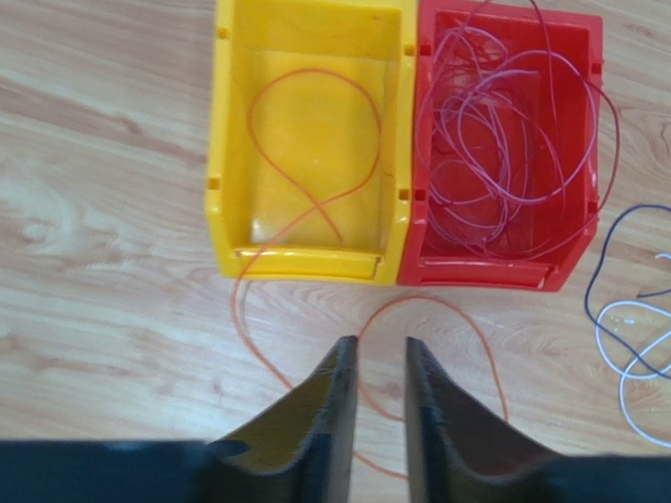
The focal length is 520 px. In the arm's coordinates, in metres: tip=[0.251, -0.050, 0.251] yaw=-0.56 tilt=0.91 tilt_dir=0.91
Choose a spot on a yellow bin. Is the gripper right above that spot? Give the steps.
Yellow bin: pixel (226, 150)
Where the gripper would land: (345, 319)
Error right in the picture ≈ -0.075 m
Error up in the picture ≈ 0.103 m
Picture right, in the arm's axes = (cos(yaw), sin(yaw)) = (cos(-0.56), sin(-0.56)) = (0.847, -0.531)
Picture up, in the arm's axes = (-sin(yaw), cos(yaw)) = (0.531, 0.847)
Move = error right · picture right + error up · picture up = -0.075 · (0.847, -0.531) + 0.103 · (0.531, 0.847) = (-0.009, 0.127) m
Target = tip + move = (0.251, -0.050) + (-0.009, 0.127) = (0.242, 0.077) m
Length of the move = √((-0.009)² + 0.127²) = 0.127 m
Lined up (within 0.02 m)? 0.127 ≥ 0.02, so no
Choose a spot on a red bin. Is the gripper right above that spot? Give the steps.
Red bin: pixel (572, 253)
Where the gripper would land: (345, 319)
Error right in the picture ≈ 0.147 m
Error up in the picture ≈ 0.047 m
Picture right, in the arm's axes = (cos(yaw), sin(yaw)) = (cos(-0.56), sin(-0.56)) = (0.847, -0.531)
Picture up, in the arm's axes = (-sin(yaw), cos(yaw)) = (0.531, 0.847)
Move = error right · picture right + error up · picture up = 0.147 · (0.847, -0.531) + 0.047 · (0.531, 0.847) = (0.149, -0.038) m
Target = tip + move = (0.251, -0.050) + (0.149, -0.038) = (0.400, -0.088) m
Length of the move = √(0.149² + (-0.038)²) = 0.154 m
Lined up (within 0.02 m)? 0.154 ≥ 0.02, so no
